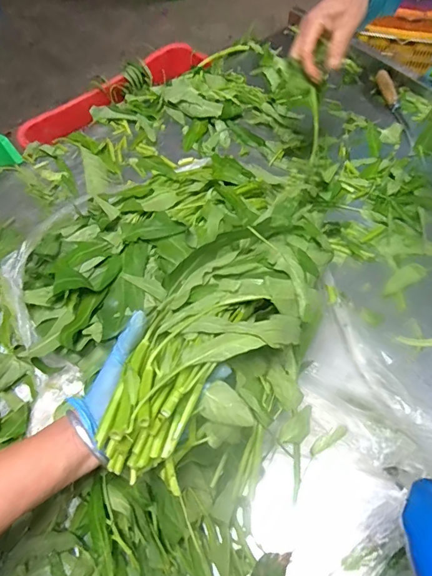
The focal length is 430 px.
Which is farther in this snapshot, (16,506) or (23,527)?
(23,527)

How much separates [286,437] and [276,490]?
0.104 meters

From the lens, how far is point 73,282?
533mm

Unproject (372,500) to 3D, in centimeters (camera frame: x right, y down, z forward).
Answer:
(17.0, 23.2, 47.1)

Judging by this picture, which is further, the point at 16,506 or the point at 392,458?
the point at 392,458

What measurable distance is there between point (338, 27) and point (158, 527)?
2.075ft

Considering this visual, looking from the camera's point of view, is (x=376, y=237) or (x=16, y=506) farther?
(x=376, y=237)

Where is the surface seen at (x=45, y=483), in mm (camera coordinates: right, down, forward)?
(-144, 164, 365)

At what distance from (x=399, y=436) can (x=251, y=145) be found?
0.535 meters

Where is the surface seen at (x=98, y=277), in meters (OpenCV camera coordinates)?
(-0.151, -0.014, 0.554)

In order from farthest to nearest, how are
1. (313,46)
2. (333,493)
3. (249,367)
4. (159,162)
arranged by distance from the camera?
(159,162), (313,46), (333,493), (249,367)

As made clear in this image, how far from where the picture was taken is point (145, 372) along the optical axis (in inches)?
15.32

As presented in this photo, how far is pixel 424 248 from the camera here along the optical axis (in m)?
0.640

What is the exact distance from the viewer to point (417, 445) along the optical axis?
42.8 centimetres

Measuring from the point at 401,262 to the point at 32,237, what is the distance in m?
0.520

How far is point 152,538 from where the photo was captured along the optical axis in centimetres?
43.2

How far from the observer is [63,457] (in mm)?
376

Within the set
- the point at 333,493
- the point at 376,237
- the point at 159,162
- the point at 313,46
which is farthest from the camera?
the point at 159,162

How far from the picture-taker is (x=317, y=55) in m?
0.581

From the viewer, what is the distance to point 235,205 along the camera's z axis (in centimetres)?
58.3

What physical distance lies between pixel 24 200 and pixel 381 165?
1.951 feet

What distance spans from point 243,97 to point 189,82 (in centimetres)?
10.9

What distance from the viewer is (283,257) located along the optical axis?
0.470 m
